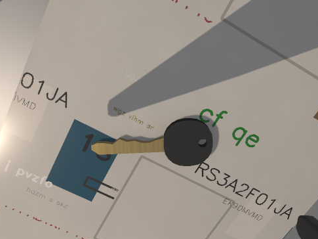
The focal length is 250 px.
Operator: In the camera on the hand, the key seen at (x=172, y=143) is how much up or down from the gripper center line?
Robot: That's 0.6cm up, gripper frame.
Operator: Which direction and how far sideways to align the fingertips with the key seen at (x=172, y=143)?
Robot: It comes to 1.6cm to the right.
